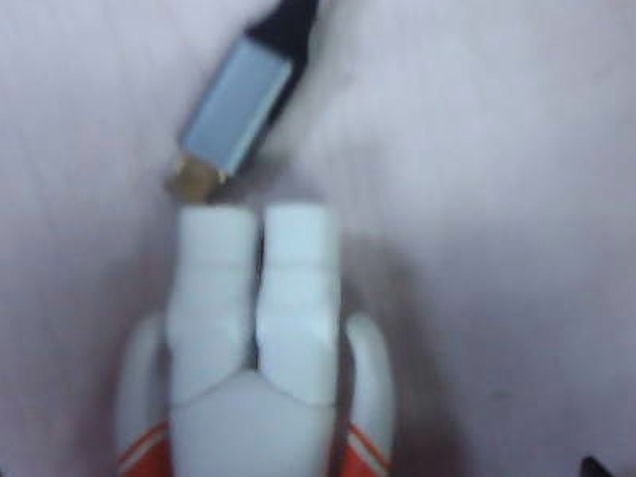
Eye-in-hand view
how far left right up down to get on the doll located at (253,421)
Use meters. left 0.006, up 0.004
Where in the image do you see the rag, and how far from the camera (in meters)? no rag in view
